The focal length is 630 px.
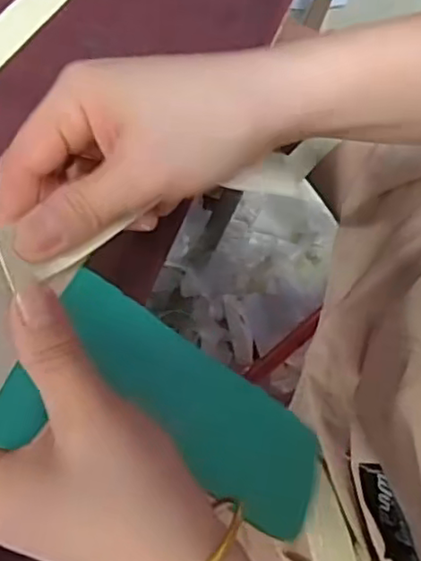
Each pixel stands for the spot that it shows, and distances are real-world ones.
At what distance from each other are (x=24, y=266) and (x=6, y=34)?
0.700 ft

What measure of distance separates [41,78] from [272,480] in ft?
0.866

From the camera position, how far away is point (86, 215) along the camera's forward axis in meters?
0.235

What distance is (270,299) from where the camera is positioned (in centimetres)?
98.8

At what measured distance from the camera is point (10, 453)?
0.222m

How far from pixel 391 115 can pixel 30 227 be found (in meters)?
0.153

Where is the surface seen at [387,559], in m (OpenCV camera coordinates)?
(0.096, 0.151, 0.370)

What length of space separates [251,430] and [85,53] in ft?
0.825

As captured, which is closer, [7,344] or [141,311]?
[7,344]

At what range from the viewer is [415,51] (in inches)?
9.70

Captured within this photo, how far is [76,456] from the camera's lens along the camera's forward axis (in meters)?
0.221

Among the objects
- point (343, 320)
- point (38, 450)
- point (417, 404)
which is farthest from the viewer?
point (343, 320)

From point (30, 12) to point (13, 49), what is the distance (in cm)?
2.8

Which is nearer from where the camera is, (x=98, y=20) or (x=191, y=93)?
(x=191, y=93)

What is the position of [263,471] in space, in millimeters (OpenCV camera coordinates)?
(23, 83, 290)

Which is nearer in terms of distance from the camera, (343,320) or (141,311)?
(141,311)

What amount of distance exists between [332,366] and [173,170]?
10.94 inches

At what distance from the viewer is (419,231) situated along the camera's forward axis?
0.458m

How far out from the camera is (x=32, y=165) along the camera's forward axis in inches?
8.75

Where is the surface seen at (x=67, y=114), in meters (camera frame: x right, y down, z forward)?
(-0.053, -0.061, 0.222)

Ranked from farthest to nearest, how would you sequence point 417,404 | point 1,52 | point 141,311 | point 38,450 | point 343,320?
point 343,320 > point 1,52 > point 417,404 > point 141,311 > point 38,450

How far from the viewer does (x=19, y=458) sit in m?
0.221

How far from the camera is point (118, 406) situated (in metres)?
0.238
